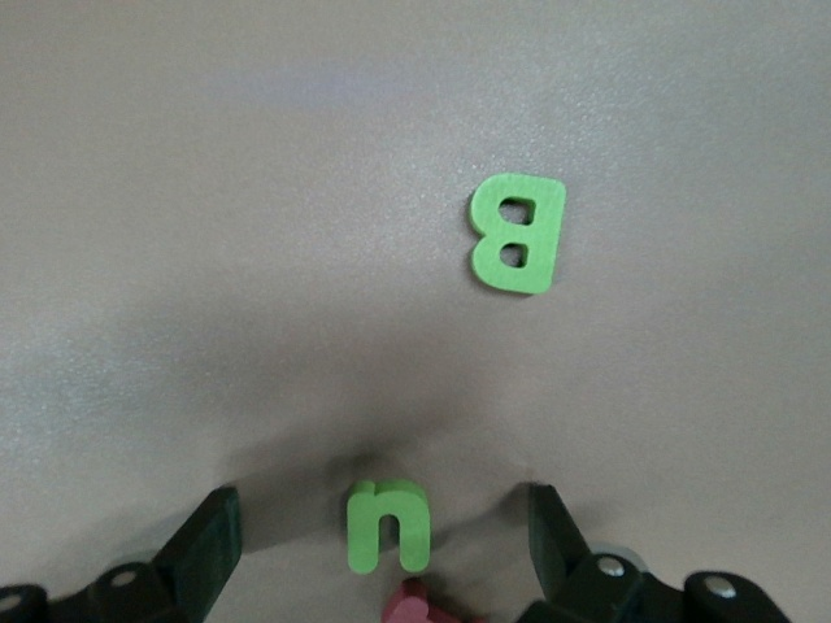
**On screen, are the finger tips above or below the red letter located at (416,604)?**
above

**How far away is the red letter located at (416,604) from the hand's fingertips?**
0.034 meters

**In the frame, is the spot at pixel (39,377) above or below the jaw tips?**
above

